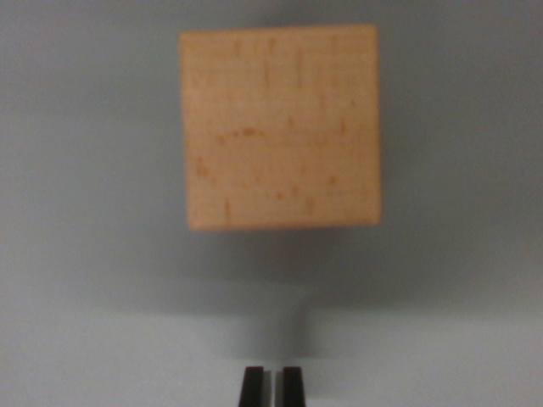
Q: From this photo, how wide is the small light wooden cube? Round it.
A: It measures about 4 cm.
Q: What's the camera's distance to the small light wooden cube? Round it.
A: The depth is 11 cm.
